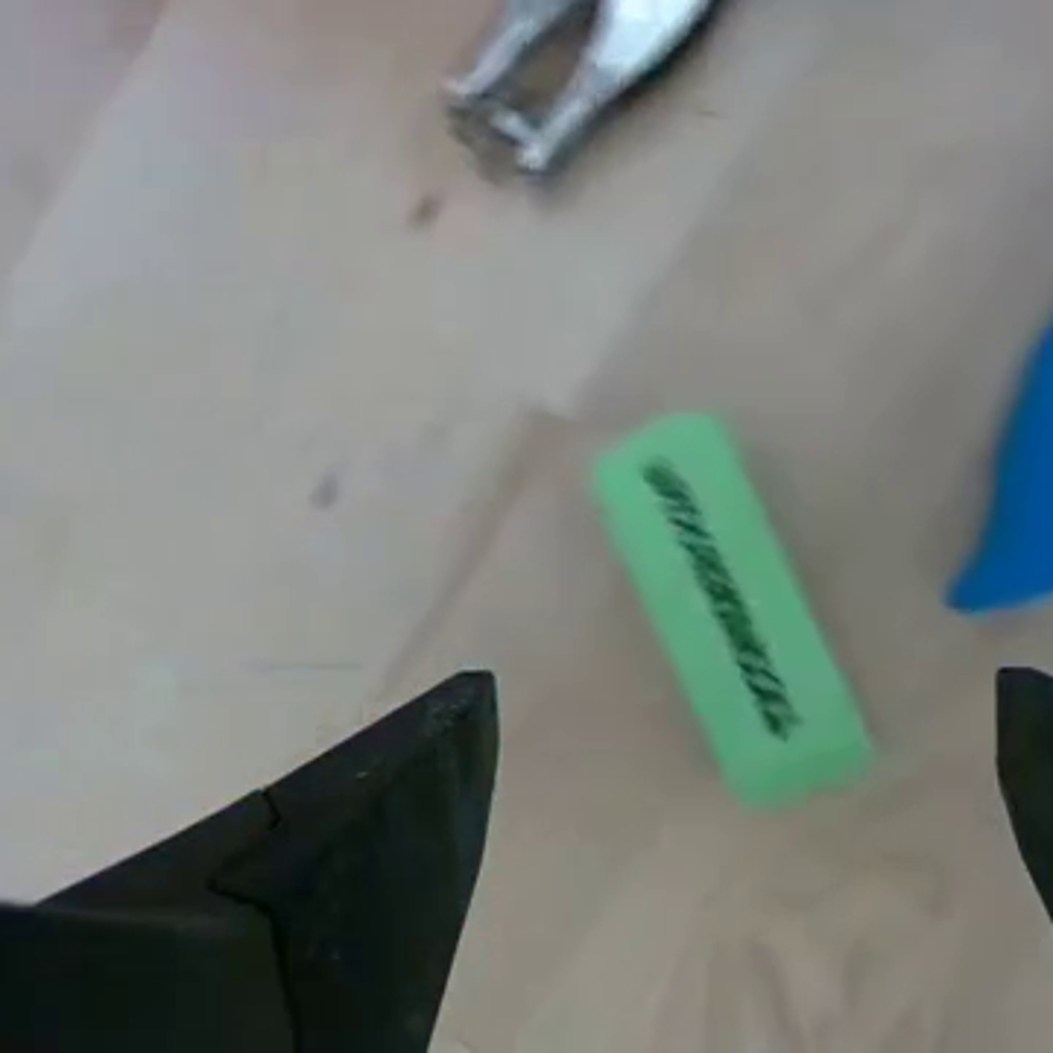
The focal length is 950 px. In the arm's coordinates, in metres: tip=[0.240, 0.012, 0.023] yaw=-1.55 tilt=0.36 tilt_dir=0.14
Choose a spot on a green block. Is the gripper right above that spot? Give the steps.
Green block: at (715, 609)
Spot straight below the gripper: (730, 669)
Error right in the image: about -0.003 m
Error up in the image: about 0.008 m
Image right, in the arm's axes = (cos(yaw), sin(yaw)) = (cos(-1.55), sin(-1.55)) = (0.021, -1.000)
Image up, in the arm's axes = (-sin(yaw), cos(yaw)) = (1.000, 0.021)
Move = error right * image right + error up * image up = -0.003 * (0.021, -1.000) + 0.008 * (1.000, 0.021) = (0.008, 0.003) m
Target = tip + move = (0.240, 0.012) + (0.008, 0.003) = (0.248, 0.015) m
Distance to move = sqrt(0.008^2 + 0.003^2) = 0.009 m
Lined up (within 0.02 m)? 0.009 < 0.02, so yes
